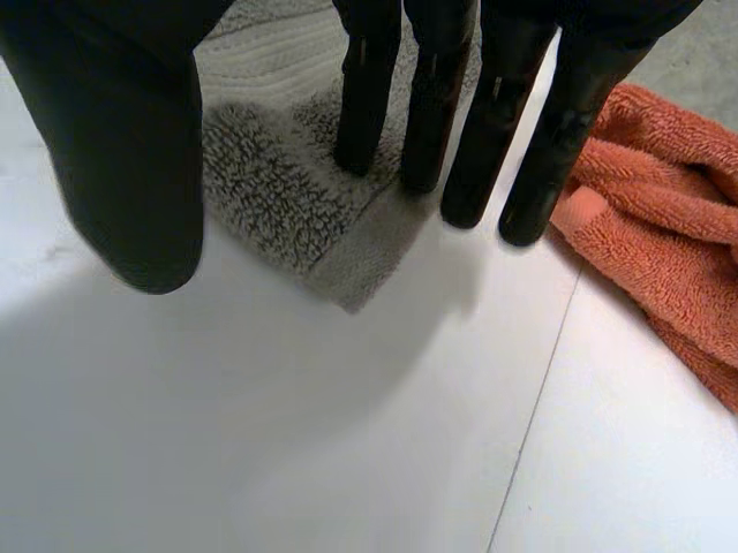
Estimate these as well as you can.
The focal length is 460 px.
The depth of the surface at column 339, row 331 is 5.4 inches.
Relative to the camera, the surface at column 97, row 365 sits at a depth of 4.1 inches.
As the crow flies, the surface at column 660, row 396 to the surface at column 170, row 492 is 8.1 inches.
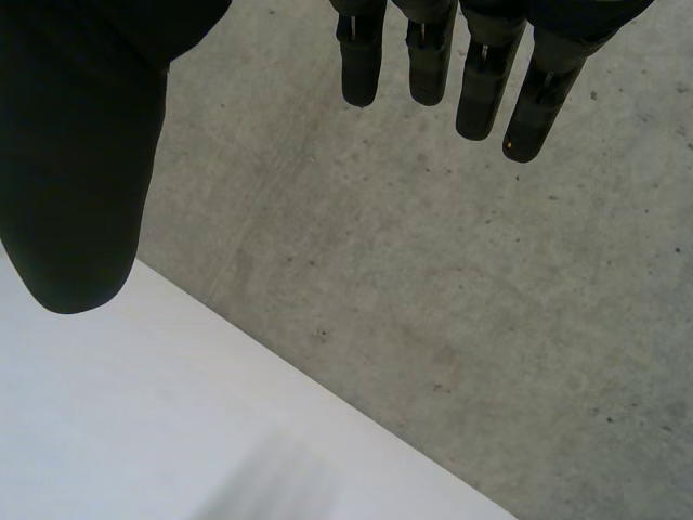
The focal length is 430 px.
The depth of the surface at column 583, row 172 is 24.0 inches.
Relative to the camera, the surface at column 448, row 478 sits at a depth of 26.0 inches.
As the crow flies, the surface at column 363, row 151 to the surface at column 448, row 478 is 20.8 inches.
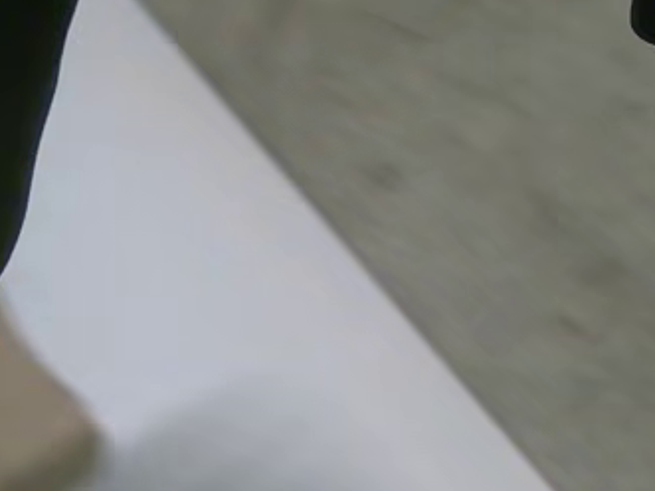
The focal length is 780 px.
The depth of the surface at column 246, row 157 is 26.9 inches.
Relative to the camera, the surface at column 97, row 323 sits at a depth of 16.0 inches.
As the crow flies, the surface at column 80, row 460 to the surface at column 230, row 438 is 3.6 inches.
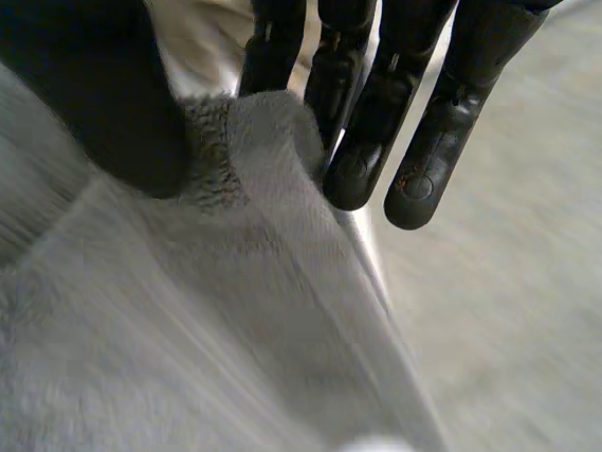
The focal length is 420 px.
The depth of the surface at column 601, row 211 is 23.3 inches.
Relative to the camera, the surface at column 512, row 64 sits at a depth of 30.2 inches.
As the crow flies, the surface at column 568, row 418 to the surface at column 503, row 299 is 6.3 inches.
